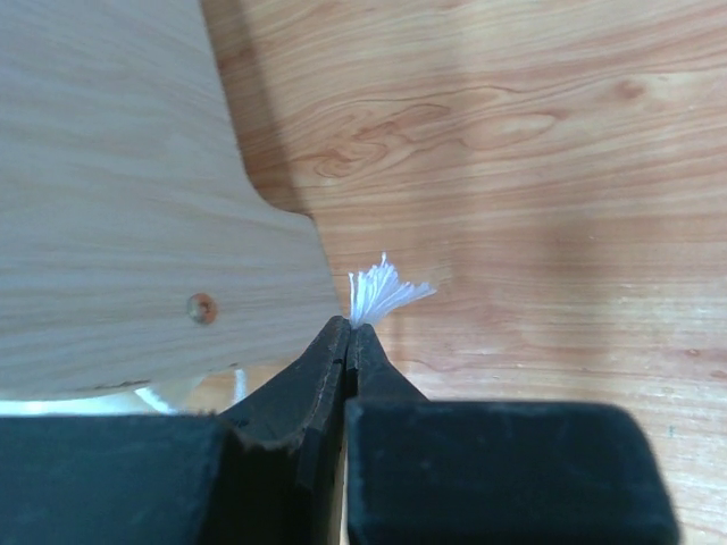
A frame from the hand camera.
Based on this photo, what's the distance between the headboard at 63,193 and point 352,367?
That's roughly 4.5 inches.
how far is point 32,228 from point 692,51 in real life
Looks like 9.7 inches.
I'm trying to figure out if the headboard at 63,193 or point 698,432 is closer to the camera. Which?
It's the headboard at 63,193.
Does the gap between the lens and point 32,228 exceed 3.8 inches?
Yes.
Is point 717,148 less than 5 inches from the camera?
No.
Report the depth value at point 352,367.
Its depth is about 4.1 inches.
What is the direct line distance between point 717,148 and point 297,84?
Around 8.4 inches, point to point.
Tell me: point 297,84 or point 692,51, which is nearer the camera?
Point 692,51 is closest.
